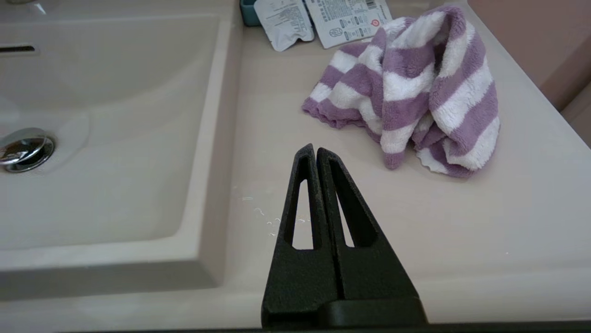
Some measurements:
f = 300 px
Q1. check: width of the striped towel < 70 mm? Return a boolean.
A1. false

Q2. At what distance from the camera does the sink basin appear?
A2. about 424 mm

